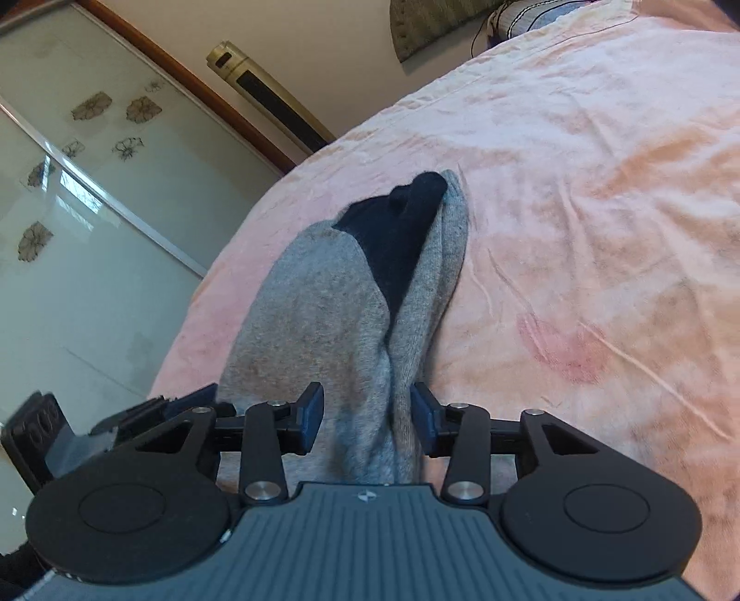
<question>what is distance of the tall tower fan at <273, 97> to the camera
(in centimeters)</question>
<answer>Maybe 106.9cm.</answer>
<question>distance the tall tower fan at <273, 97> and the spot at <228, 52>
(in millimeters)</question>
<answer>Looks like 274mm.</answer>
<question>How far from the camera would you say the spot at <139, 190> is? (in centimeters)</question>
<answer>About 94.8cm from the camera.</answer>
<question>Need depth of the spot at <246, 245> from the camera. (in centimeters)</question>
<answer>65.4cm.</answer>
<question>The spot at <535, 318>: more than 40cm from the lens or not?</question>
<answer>No</answer>
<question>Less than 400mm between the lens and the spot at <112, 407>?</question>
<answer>No</answer>
